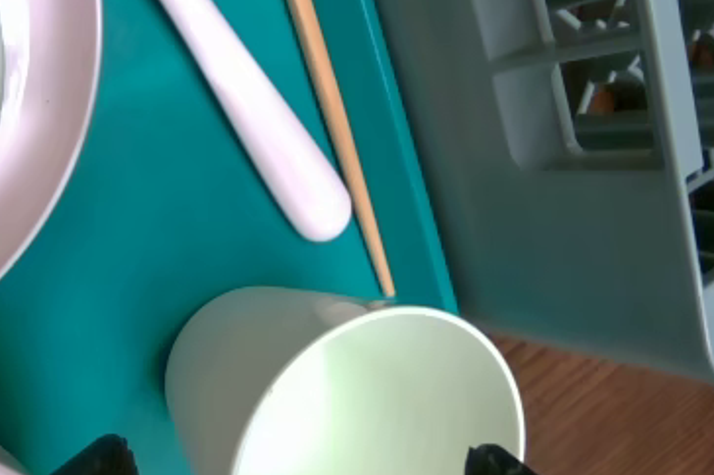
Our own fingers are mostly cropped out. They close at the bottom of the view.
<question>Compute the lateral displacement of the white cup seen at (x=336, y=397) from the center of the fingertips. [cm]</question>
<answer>Something like 1.1 cm right.</answer>
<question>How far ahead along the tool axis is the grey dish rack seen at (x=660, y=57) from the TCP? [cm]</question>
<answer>Close to 7.1 cm.</answer>
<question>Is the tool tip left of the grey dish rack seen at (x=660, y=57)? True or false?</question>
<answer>True.</answer>
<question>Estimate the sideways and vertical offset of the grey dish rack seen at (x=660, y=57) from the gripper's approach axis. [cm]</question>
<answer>Move the gripper 7.9 cm right and 4.8 cm up.</answer>
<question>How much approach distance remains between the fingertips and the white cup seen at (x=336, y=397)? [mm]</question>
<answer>Approx. 86 mm.</answer>
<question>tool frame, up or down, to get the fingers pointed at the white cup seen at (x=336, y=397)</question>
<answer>To aim directly at the white cup seen at (x=336, y=397), the end effector must shift, in its own frame, down.</answer>
